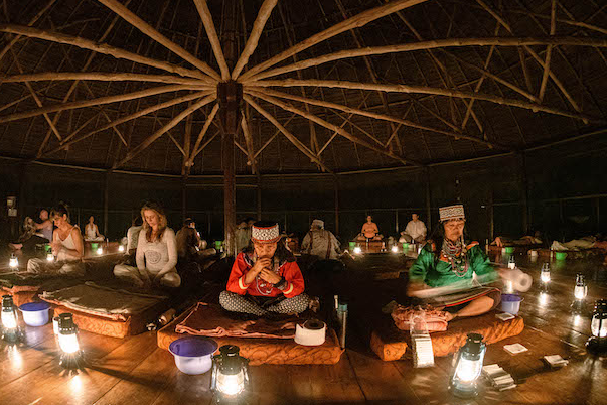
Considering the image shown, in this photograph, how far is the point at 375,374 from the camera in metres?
3.14

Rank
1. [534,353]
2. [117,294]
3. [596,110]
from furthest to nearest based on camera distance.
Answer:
[596,110], [117,294], [534,353]

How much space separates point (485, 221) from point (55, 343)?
1408cm

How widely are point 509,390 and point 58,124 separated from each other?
48.0 ft

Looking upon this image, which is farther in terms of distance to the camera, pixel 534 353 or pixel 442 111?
pixel 442 111

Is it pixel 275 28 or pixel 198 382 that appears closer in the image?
pixel 198 382

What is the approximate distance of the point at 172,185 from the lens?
601 inches

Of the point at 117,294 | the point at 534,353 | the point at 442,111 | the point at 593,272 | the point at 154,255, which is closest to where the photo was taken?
the point at 534,353

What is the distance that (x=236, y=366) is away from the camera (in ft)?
7.83

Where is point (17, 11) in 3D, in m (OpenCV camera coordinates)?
(-7.25, -4.83, 8.01)

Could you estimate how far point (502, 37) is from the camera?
521 cm

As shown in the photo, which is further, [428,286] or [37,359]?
[428,286]

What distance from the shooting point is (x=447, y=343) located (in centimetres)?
362

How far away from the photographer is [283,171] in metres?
15.5

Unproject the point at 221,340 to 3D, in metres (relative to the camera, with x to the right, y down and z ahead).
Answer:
(-0.85, 1.42, 3.38)

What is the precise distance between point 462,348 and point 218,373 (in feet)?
6.32

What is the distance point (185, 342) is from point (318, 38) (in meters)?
4.68

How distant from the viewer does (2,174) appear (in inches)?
441

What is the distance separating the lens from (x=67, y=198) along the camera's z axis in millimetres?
13001

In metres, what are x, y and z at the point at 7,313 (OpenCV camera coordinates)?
(-3.26, 1.22, 3.41)

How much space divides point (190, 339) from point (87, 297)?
2.08 m

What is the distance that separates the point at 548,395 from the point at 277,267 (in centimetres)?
265

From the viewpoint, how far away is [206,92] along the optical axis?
7318mm
